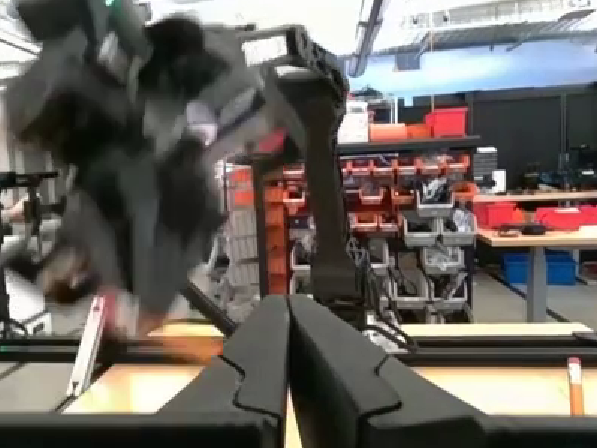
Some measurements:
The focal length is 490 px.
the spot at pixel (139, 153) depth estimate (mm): 243
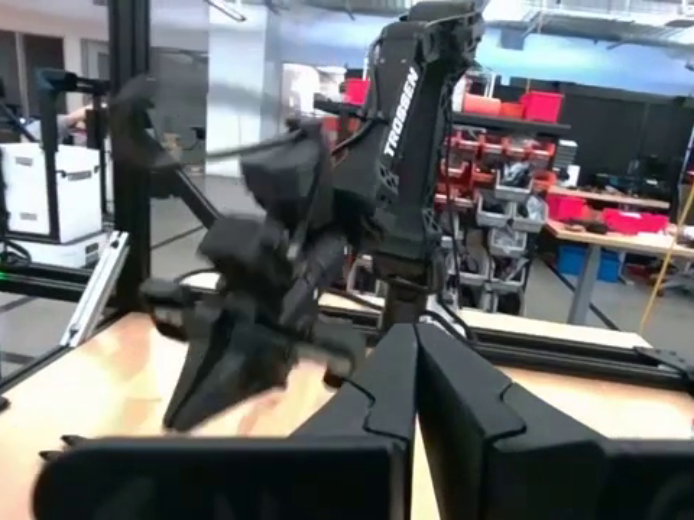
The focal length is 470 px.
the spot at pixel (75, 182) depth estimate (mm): 3056
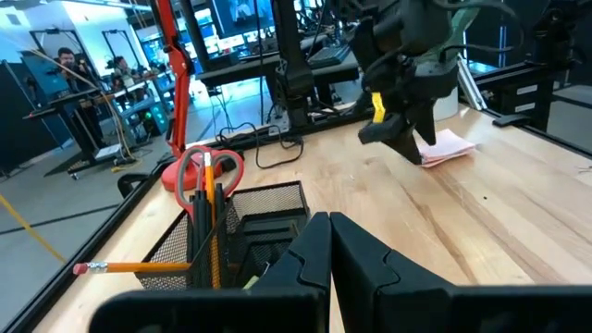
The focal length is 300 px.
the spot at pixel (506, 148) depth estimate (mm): 450
